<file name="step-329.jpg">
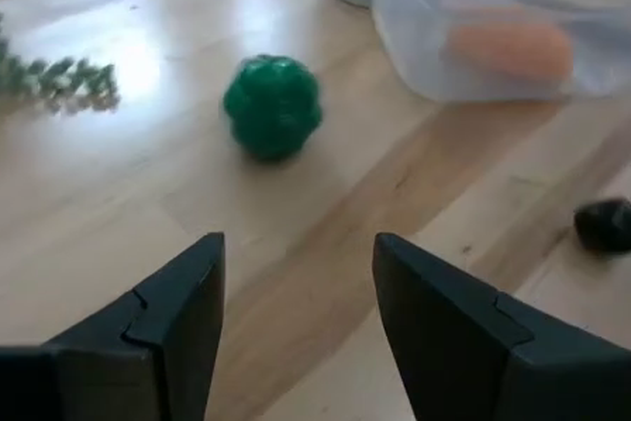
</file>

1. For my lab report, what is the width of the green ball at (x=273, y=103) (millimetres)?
44 millimetres
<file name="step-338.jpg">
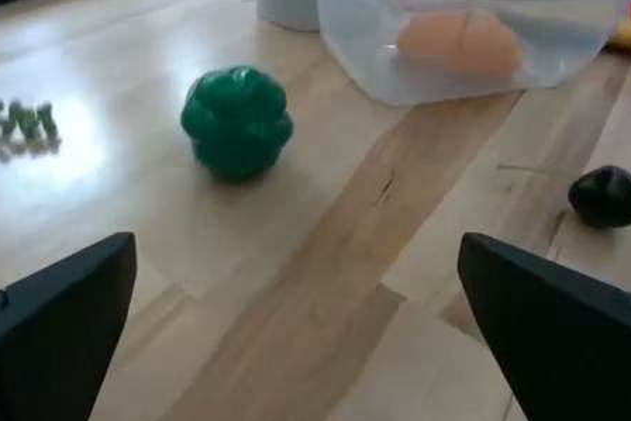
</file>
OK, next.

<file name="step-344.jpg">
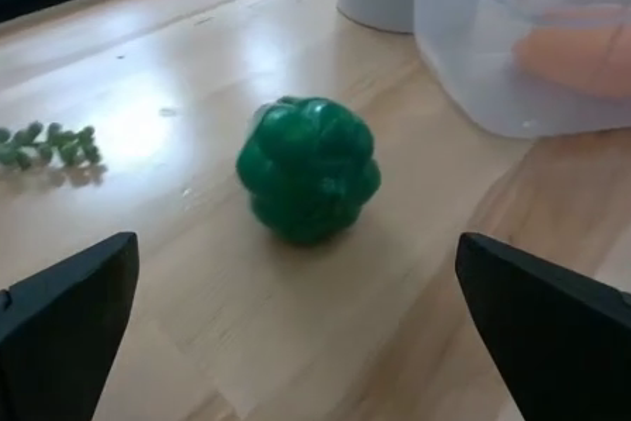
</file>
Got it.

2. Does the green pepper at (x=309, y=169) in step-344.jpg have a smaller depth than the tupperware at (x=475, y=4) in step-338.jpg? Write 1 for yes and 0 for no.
1
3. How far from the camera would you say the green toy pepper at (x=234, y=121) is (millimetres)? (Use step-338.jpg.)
185 millimetres
